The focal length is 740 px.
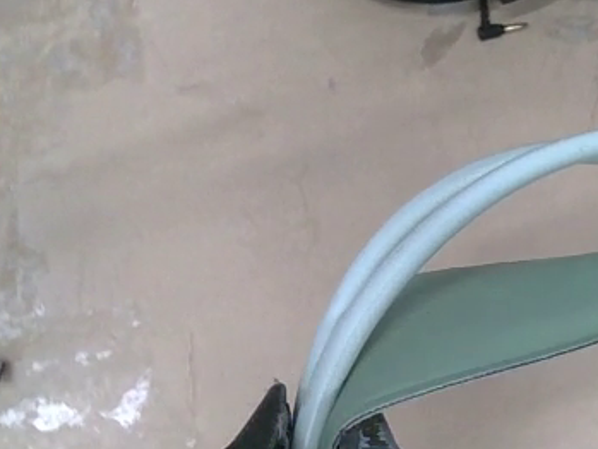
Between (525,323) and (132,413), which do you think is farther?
(132,413)

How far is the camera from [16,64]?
388 millimetres

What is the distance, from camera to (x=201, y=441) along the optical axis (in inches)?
14.07

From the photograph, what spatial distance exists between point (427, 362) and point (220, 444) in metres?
0.26

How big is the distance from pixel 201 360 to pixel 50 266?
0.09 meters

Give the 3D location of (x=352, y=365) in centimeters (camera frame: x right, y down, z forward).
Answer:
(0.9, 2.4, 12.3)

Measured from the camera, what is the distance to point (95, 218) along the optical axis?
1.232 ft

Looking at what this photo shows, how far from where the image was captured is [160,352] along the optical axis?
14.35 inches

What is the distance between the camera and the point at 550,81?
402mm

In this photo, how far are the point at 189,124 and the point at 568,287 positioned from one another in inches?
11.12

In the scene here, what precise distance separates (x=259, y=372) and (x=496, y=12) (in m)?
0.23

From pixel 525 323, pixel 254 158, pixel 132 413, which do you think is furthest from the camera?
pixel 254 158

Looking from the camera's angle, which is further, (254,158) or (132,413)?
(254,158)

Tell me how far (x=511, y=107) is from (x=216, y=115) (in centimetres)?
15.8

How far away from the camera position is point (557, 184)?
0.39 meters

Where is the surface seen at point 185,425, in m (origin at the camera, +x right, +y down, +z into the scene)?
(-0.054, 0.098, 0.358)

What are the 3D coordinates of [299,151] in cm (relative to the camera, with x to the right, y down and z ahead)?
(0.1, -3.7, 38.7)

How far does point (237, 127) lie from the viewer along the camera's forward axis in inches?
15.28

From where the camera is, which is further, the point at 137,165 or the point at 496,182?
the point at 137,165

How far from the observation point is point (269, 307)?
14.61 inches

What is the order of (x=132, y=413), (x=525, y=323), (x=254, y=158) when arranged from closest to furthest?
(x=525, y=323), (x=132, y=413), (x=254, y=158)

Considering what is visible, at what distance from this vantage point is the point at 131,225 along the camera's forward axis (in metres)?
0.38

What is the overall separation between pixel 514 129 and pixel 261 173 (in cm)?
13.9
